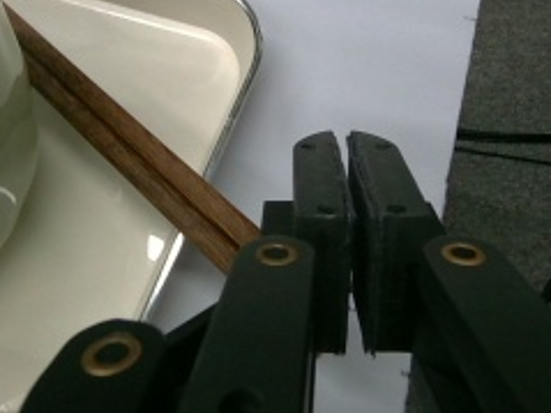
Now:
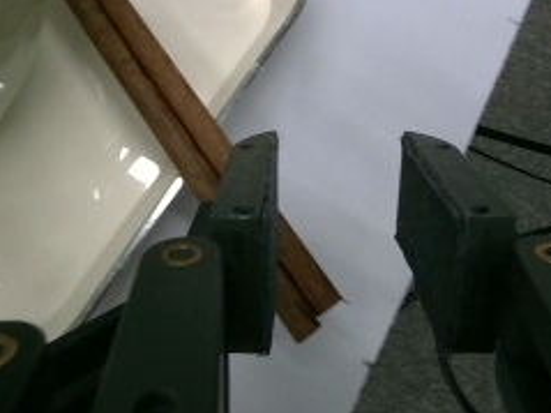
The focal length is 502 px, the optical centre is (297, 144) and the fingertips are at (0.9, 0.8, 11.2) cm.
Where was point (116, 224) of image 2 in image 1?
[140, 293]
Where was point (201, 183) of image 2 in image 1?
[197, 233]
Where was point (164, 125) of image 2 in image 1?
[155, 190]
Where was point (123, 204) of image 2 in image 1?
[141, 273]
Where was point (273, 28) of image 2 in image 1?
[240, 85]
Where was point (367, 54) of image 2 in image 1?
[336, 84]
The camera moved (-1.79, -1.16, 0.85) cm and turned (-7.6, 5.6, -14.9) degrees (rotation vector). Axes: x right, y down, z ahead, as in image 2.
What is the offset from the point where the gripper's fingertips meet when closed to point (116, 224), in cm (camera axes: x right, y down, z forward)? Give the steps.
In image 1: (140, 293)
Lens distortion: small
With the camera's turn undone = (140, 293) rotated by (7.6, -5.6, 14.9) degrees = (64, 176)
Shift in x = 64 - 116 = -52 px
Pixels from centre = 64 - 297 = -233 px
Depth = (focal length * move right - pixels from centre * move ahead) / shift = (502 * (-1.79) - (-233) * 0.85) / (-52) = (-898.58 - (-198.05)) / (-52) = -700.53 / (-52) = 13.5 cm
Right of the camera = (x - centre x) * depth / focal length = (116 - 297) * 13.5 / 502 = -4.9 cm
Down from the camera = (y - centre y) * depth / focal length = (224 - 144) * 13.5 / 502 = 2.2 cm
From the fingertips = (right, down, depth) - fingertips = (-4.9, 2.2, 13.5) - (0.9, 0.8, 11.2) = (-5.8, 1.4, 2.3) cm
Between the fingers? no
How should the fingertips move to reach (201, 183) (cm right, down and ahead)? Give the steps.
In image 1: (197, 233)
Lens distortion: small
With the camera's turn undone = (197, 233) rotated by (7.6, -5.6, 14.9) degrees = (135, 132)
Shift in x = 135 - 201 = -66 px
Pixels from centre = 135 - 297 = -162 px
Depth = (focal length * move right - pixels from centre * move ahead) / shift = (502 * (-1.79) - (-162) * 0.85) / (-66) = (-898.58 - (-137.7)) / (-66) = -760.88 / (-66) = 11.5 cm
Right of the camera = (x - centre x) * depth / focal length = (201 - 297) * 11.5 / 502 = -2.2 cm
Down from the camera = (y - centre y) * depth / focal length = (183 - 144) * 11.5 / 502 = 0.9 cm
From the fingertips = (right, down, depth) - fingertips = (-2.2, 0.9, 11.5) - (0.9, 0.8, 11.2) = (-3.1, 0.1, 0.3) cm
Between the fingers? maybe
